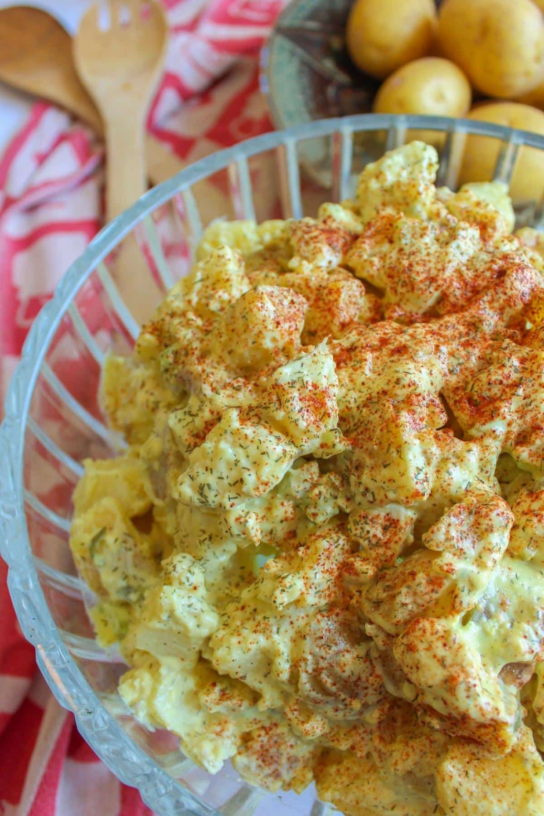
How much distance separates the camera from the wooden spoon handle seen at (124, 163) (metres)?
0.696

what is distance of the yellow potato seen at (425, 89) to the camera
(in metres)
0.678

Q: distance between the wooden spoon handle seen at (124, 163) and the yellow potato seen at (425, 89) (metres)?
0.180

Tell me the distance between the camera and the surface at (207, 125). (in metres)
0.742

